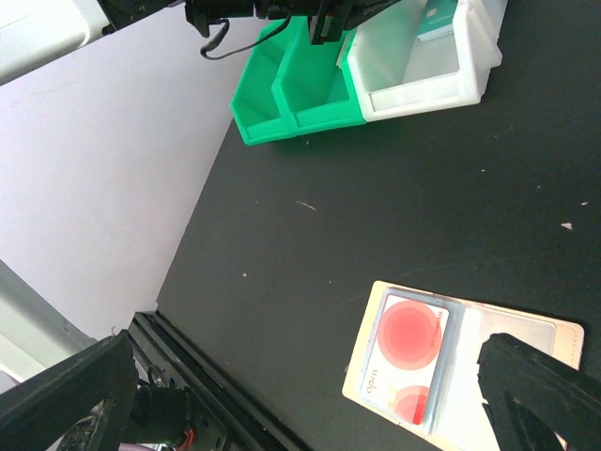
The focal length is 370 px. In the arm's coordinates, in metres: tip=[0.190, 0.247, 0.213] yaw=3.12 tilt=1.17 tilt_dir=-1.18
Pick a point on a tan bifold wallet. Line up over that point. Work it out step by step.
Tan bifold wallet: at (411, 373)
Spot straight below the gripper: (539, 409)
Offset right in the image ≈ -0.076 m
Offset up in the image ≈ 0.029 m
Image right, in the arm's axes = (cos(yaw), sin(yaw)) = (cos(3.12), sin(3.12)) = (-1.000, 0.022)
Image up, in the arm's axes = (-sin(yaw), cos(yaw)) = (-0.022, -1.000)
Move = offset right × image right + offset up × image up = -0.076 × (-1.000, 0.022) + 0.029 × (-0.022, -1.000) = (0.075, -0.031) m
Goal = tip + move = (0.190, 0.247) + (0.075, -0.031) = (0.265, 0.216) m
Length of the move = √(0.075² + (-0.031)²) = 0.081 m
Lined up before moving (within 0.02 m)? 0.081 ≥ 0.02, so no
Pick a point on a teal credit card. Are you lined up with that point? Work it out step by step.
Teal credit card: at (428, 23)
Spot straight below the gripper: (539, 409)
Offset right in the image ≈ 0.013 m (as if seen from straight overhead; perspective puts the point's pixel left of the landing spot)
Offset up in the image ≈ 0.377 m
Image right, in the arm's axes = (cos(yaw), sin(yaw)) = (cos(3.12), sin(3.12)) = (-1.000, 0.022)
Image up, in the arm's axes = (-sin(yaw), cos(yaw)) = (-0.022, -1.000)
Move = offset right × image right + offset up × image up = 0.013 × (-1.000, 0.022) + 0.377 × (-0.022, -1.000) = (-0.021, -0.377) m
Goal = tip + move = (0.190, 0.247) + (-0.021, -0.377) = (0.169, -0.130) m
Length of the move = √((-0.021)² + (-0.377)²) = 0.378 m
Lined up (within 0.02 m)? 0.378 ≥ 0.02, so no
